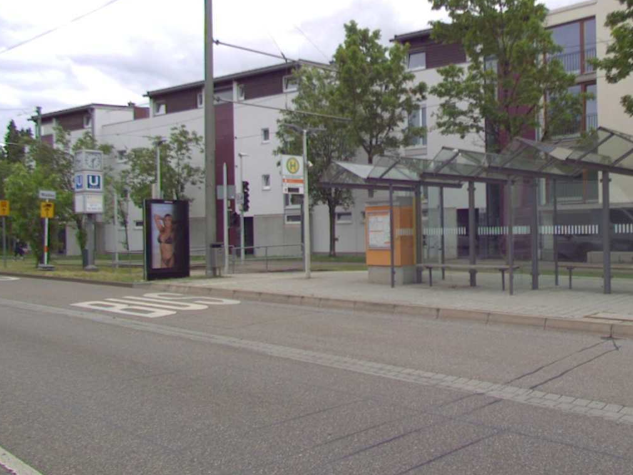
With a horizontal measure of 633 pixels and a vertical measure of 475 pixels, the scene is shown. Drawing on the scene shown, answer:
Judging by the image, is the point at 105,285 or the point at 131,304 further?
the point at 105,285

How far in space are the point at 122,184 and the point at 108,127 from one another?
37.3ft

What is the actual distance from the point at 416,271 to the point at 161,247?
27.8 feet

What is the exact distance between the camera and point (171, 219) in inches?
766

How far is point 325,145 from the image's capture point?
30.7m

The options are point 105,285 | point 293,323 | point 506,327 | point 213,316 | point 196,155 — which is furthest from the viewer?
point 196,155

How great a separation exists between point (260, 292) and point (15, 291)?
960cm

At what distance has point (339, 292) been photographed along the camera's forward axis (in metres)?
13.6

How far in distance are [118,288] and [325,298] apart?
8.85 meters

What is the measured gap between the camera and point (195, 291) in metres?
16.0

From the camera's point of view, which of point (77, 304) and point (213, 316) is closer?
point (213, 316)

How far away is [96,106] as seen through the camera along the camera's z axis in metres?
49.1

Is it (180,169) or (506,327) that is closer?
(506,327)

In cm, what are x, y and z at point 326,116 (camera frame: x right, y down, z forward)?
(48, -490, 2625)

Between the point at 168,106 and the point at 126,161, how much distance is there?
20.6 feet

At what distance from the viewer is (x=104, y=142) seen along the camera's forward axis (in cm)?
4924

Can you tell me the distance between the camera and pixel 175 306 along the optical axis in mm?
14109

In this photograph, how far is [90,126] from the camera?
4899cm

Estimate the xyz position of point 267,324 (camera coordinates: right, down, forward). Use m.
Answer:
(-0.80, 1.43, 10.75)

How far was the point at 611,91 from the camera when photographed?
24.4 meters

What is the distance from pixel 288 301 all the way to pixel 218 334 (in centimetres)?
315

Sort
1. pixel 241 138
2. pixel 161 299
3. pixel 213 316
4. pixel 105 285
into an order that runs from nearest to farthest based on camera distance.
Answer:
pixel 213 316 → pixel 161 299 → pixel 105 285 → pixel 241 138

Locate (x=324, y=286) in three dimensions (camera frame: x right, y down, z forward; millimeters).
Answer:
(217, 1132, 15164)
